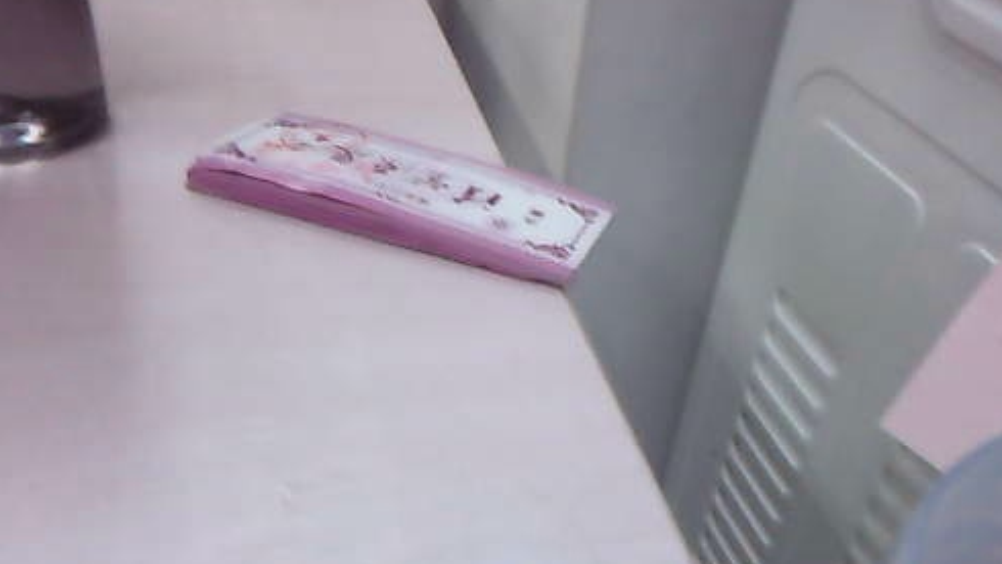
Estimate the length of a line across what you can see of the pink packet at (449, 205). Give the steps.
Physical size ≈ 13.0 cm
Endpoints: (220, 144), (593, 244)
Size in the image = sqrt((593 - 220)^2 + (244 - 144)^2) = 386 px
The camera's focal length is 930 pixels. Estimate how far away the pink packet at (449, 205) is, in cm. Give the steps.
Distance = focal length * physical size / size in the image = 930 * 13.0 / 386 = 31.3 cm
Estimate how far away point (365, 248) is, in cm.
29.4
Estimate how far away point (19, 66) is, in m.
0.288
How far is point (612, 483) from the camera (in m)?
0.227
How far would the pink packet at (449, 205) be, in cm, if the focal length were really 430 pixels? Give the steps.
Distance = focal length * physical size / size in the image = 430 * 13.0 / 386 = 14.5 cm
